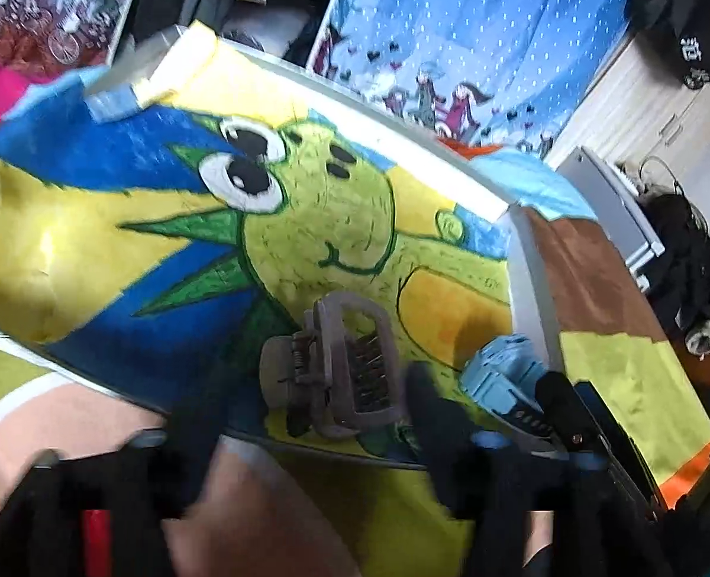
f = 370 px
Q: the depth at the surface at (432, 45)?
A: 657 mm
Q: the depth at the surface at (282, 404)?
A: 153 mm
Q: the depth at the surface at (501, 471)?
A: 69 mm
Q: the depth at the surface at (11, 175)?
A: 99 mm
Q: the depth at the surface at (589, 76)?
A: 630 mm
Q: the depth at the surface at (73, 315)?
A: 121 mm
